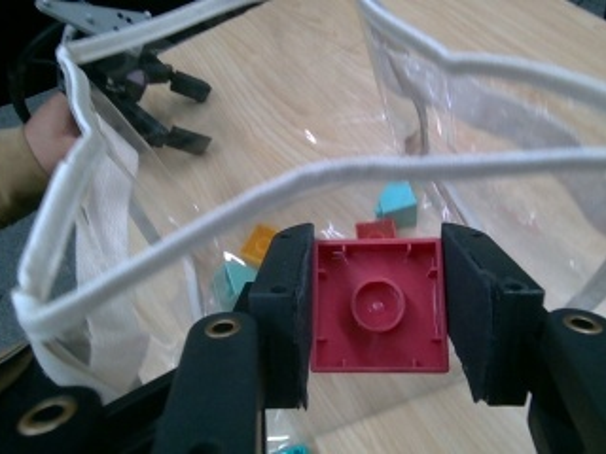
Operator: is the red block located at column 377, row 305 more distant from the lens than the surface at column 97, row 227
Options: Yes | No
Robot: No
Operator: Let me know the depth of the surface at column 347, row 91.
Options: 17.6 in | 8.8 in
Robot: 17.6 in
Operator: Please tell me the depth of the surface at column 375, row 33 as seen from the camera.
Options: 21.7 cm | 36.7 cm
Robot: 21.7 cm
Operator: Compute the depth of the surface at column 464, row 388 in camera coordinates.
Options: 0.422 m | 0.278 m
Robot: 0.278 m
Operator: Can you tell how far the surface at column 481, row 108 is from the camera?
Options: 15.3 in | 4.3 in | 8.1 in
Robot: 8.1 in
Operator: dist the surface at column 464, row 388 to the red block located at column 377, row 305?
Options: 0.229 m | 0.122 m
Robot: 0.229 m
